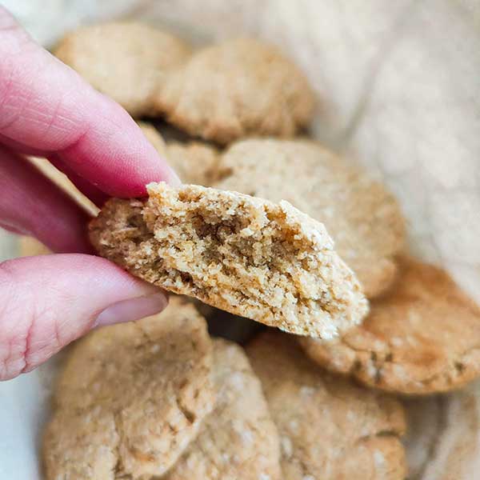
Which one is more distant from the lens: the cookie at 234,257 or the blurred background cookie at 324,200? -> The blurred background cookie, by depth.
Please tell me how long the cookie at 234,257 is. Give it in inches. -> Around 2.1 in, longest side.
